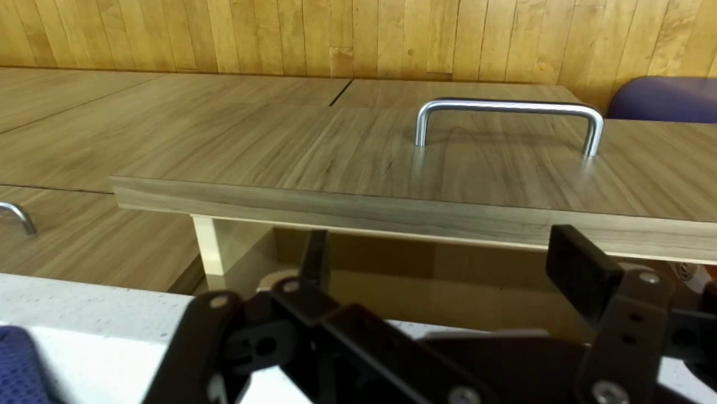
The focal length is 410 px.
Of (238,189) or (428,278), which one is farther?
(428,278)

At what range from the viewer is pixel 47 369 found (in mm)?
230

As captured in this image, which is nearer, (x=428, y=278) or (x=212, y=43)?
(x=428, y=278)

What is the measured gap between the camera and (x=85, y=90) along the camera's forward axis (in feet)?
2.760

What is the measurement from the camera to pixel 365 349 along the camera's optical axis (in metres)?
0.085

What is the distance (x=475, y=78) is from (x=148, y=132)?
0.750 m

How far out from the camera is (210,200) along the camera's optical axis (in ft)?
0.743

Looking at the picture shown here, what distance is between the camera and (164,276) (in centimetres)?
30.3

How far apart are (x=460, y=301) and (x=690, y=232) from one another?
173 mm

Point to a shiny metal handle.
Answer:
[510, 107]

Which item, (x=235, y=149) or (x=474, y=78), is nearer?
(x=235, y=149)

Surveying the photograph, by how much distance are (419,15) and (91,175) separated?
2.575ft

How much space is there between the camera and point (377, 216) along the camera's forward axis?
0.214 m

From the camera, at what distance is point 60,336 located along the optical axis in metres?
0.216

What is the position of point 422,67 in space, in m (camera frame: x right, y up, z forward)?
(0.151, 0.331, 1.014)

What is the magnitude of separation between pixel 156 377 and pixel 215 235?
185 mm

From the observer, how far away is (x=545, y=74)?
0.984m

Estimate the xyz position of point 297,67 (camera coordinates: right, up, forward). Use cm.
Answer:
(-16.4, 34.6, 105.8)
